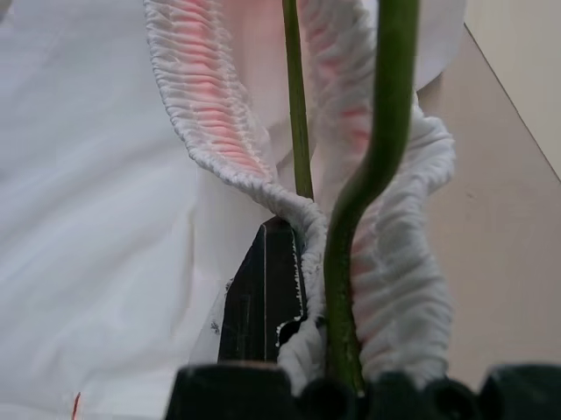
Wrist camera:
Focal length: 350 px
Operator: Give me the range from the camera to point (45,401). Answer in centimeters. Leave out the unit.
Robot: 15.8
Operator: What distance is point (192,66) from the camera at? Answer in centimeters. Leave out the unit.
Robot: 11.1
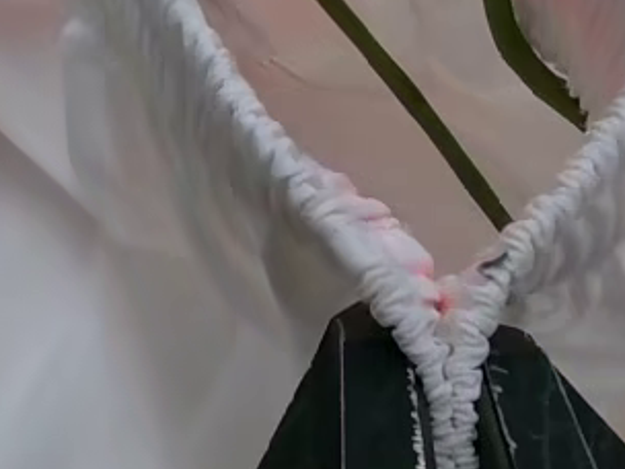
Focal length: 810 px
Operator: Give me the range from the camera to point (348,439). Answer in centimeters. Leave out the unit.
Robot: 6.4
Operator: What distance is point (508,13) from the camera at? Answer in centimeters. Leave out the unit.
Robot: 14.2
